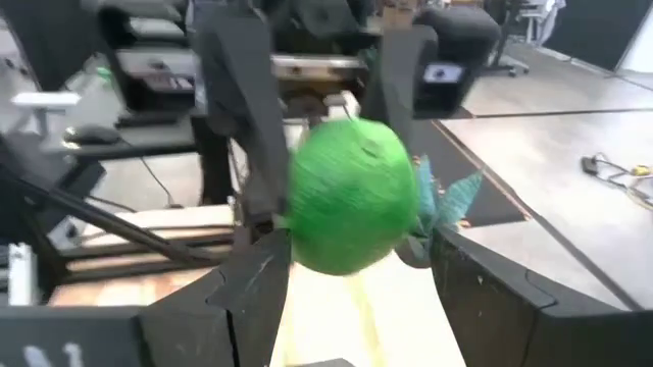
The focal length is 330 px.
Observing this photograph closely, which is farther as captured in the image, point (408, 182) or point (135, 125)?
point (135, 125)

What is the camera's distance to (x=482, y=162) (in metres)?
2.73

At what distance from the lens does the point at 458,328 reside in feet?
0.29

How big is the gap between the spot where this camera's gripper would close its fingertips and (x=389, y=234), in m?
0.009

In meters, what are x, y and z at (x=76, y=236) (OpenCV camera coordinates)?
(-0.499, 0.098, 0.645)

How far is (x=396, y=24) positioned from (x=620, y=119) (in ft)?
15.48

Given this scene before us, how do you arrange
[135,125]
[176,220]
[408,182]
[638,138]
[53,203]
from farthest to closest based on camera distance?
[638,138] → [135,125] → [176,220] → [53,203] → [408,182]

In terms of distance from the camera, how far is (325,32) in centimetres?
16.2

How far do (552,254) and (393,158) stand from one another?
7.366 ft

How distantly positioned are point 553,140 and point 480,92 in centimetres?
112.1

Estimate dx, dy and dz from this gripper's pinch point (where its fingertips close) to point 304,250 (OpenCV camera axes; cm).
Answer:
(-1.9, 0.4, 0.6)

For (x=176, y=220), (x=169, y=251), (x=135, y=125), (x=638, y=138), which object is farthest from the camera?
(x=638, y=138)

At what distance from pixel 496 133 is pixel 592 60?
2.90 metres

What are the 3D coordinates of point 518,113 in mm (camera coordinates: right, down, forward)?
(2047, -789, 3566)

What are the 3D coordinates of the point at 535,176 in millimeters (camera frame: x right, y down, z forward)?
(1635, -76, 2622)

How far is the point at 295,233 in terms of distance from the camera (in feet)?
0.37

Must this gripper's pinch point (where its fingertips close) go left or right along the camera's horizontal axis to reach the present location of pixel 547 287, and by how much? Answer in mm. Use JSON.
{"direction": "right", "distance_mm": 33}

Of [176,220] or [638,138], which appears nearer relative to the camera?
[176,220]

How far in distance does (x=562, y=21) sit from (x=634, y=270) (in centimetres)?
438.1

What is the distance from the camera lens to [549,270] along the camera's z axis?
1.80 metres

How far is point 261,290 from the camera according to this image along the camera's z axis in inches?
2.94

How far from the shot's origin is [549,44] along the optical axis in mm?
4917

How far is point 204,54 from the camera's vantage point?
0.14m

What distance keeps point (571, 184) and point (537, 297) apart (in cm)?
312.6

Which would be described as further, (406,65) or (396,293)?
(396,293)

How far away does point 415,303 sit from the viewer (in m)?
0.60

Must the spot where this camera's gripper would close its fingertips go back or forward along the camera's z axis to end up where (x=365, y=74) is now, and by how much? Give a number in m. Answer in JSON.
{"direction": "forward", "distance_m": 0.066}
